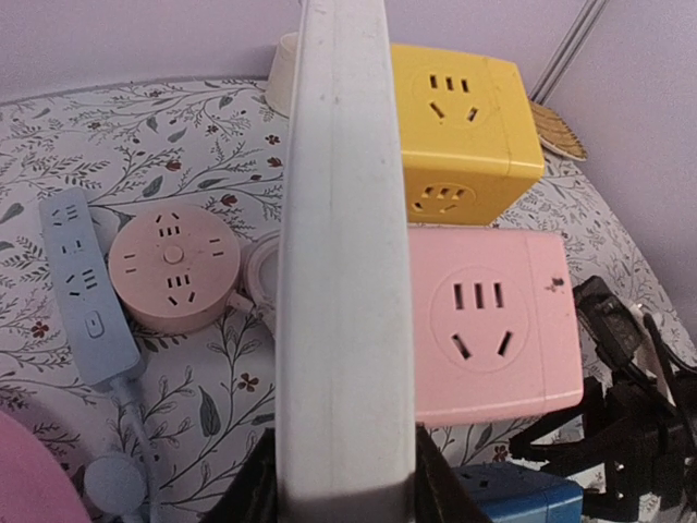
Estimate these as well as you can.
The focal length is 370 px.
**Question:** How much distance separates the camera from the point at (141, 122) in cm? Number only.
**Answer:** 36.2

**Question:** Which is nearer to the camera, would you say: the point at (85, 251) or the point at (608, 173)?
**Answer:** point at (85, 251)

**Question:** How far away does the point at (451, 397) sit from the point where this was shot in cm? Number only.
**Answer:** 9.2

